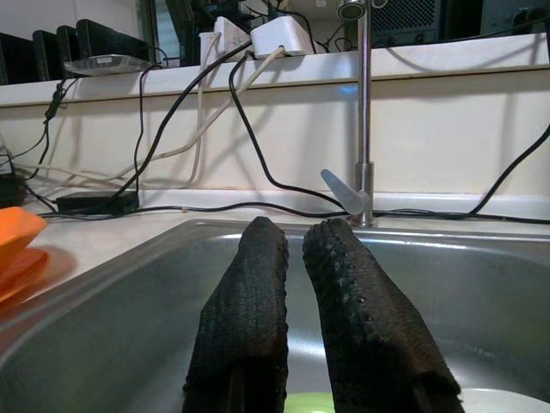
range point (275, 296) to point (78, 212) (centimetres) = 62
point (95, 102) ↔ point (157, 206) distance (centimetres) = 22
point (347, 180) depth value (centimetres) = 53
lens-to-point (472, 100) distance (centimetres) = 45
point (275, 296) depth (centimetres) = 6
